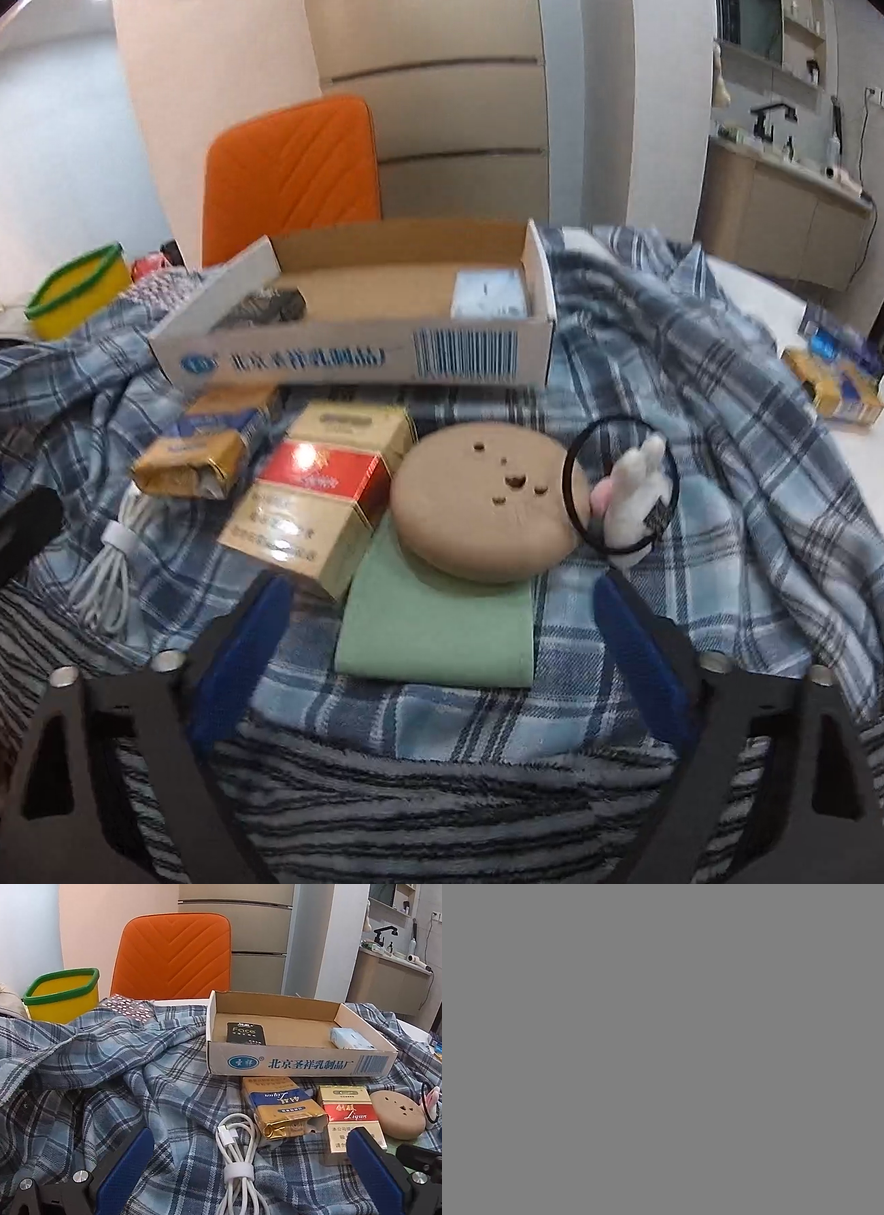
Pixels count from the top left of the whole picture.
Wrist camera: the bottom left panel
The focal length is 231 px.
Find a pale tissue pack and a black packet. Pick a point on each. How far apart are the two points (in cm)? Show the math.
Pale tissue pack: pixel (351, 1038), depth ~ 30.5 cm
Black packet: pixel (246, 1033), depth ~ 28.4 cm
Difference in the image plane ~ 14.9 cm
Depth difference = 30.5 - 28.4 = 2.1 cm
Total distance = sqrt(difference in the image plane**2 + depth difference**2) = sqrt(14.9**2 + 2.1**2) = 15.0 cm
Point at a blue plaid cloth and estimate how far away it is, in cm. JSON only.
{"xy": [62, 1073], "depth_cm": 14.8}
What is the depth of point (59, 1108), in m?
0.165
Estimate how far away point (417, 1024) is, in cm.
168.4
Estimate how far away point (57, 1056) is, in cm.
14.7
